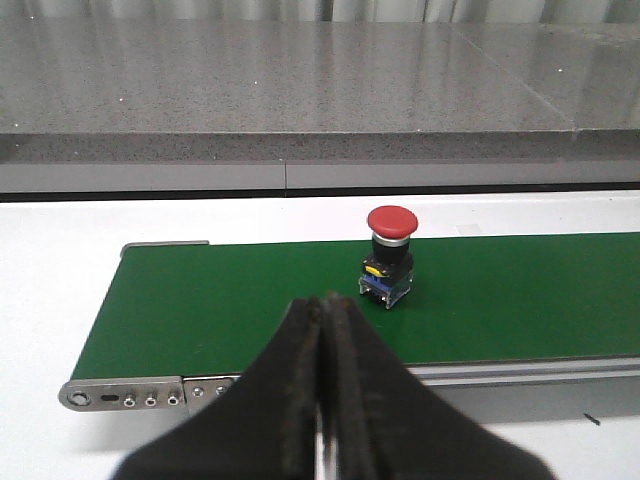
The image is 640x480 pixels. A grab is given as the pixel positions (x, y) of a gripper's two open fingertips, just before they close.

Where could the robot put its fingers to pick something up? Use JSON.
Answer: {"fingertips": [[351, 246], [428, 255]]}

